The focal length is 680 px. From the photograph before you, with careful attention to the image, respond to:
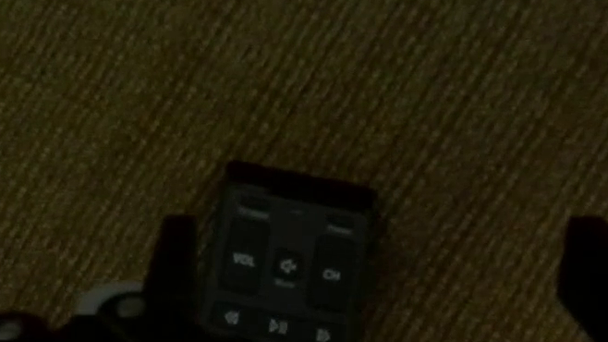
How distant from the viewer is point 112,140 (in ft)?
0.667

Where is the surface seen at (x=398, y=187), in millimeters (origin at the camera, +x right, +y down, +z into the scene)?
(27, 5, 202)

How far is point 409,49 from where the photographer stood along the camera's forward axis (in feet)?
0.672

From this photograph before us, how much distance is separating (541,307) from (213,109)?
111 mm

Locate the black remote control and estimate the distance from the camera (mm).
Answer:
(286, 270), 188 mm

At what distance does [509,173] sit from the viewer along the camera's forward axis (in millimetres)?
201

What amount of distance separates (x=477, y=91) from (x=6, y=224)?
147 millimetres

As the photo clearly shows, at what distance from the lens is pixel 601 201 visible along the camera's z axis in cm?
20.2

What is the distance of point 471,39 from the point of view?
204 millimetres

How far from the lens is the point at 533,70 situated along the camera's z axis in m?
0.202

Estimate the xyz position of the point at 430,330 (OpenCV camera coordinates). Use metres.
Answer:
(0.036, 0.046, 0.199)

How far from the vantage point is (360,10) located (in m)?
0.205

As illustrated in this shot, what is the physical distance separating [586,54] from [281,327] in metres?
0.116

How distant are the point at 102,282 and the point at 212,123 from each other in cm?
5.9

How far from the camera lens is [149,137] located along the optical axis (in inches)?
8.02
